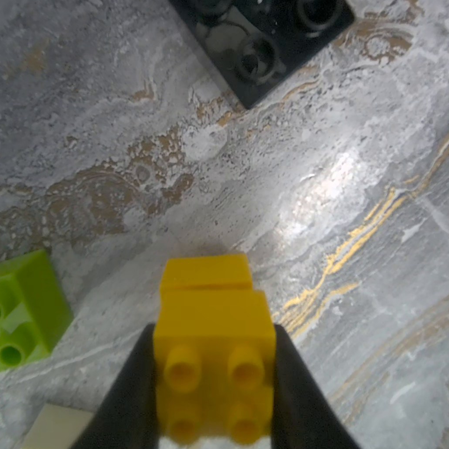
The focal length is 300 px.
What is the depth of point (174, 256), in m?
0.113
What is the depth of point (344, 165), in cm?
10.5
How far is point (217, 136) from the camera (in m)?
0.103
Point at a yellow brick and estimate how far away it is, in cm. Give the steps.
Position in the image: (215, 331)
Edge pixels: (156, 363), (274, 360)
Size in the image = sqrt((274 - 156)**2 + (363 - 360)**2) = 118 px
Real size ~ 3.0 cm
Distance from the camera = focal length * real size / size in the image = 300 * 3.0 / 118 = 7.6 cm
